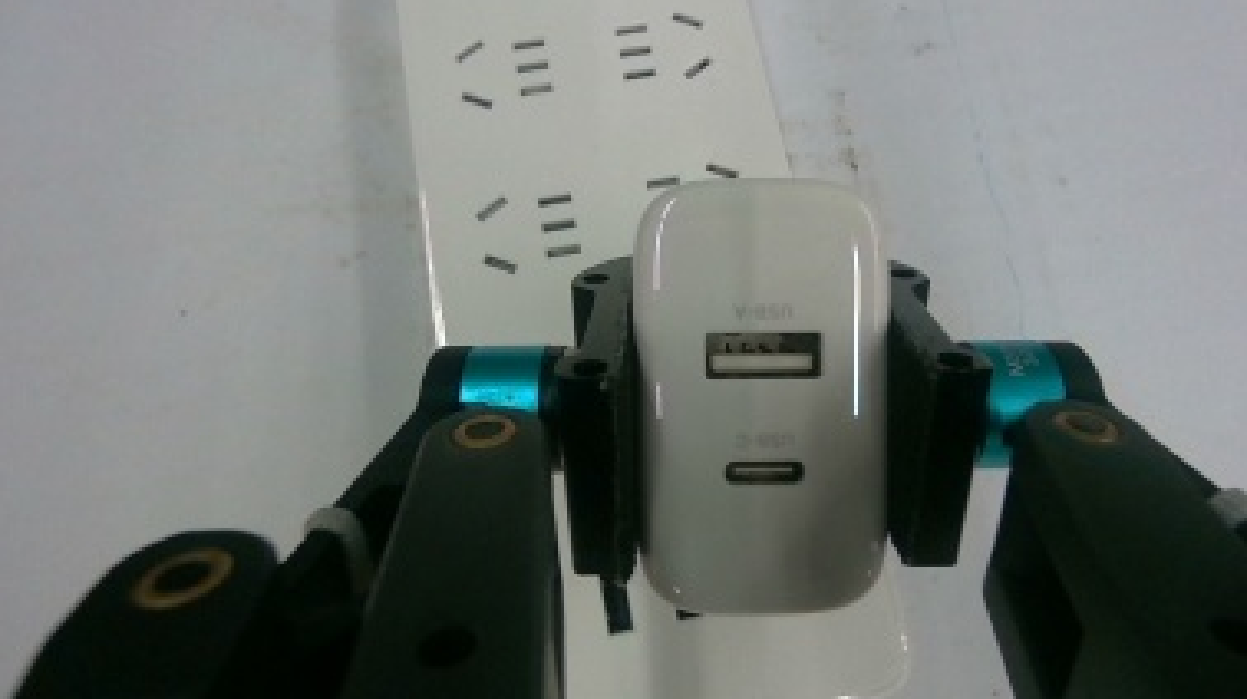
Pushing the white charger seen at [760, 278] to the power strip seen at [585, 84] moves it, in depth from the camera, farther
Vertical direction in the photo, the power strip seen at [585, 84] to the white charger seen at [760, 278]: down.
